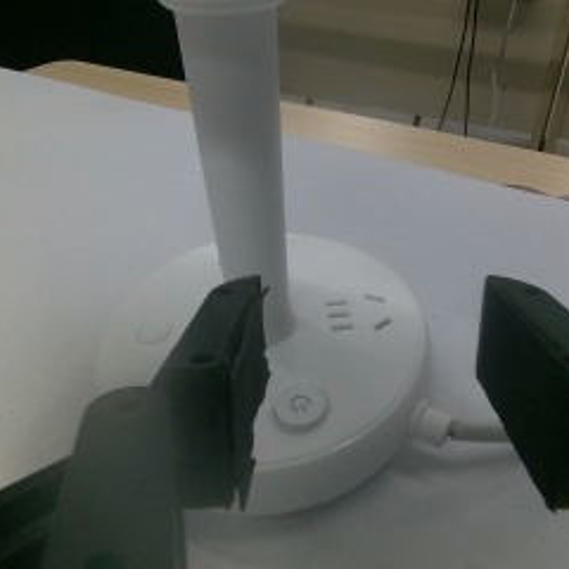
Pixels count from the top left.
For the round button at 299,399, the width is 15 mm.
